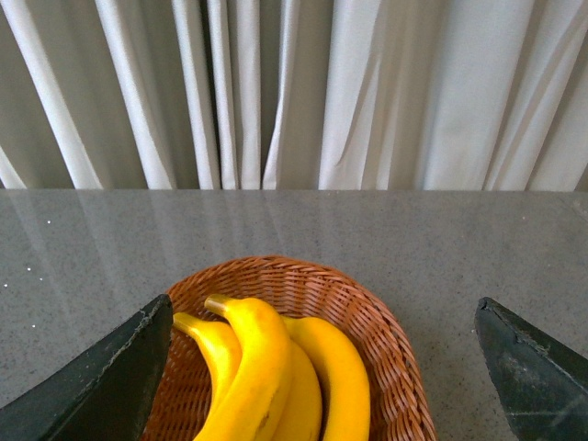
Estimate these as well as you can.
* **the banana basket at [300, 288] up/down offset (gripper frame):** Down by 0.18 m.
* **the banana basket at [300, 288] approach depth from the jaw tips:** 0.22 m.
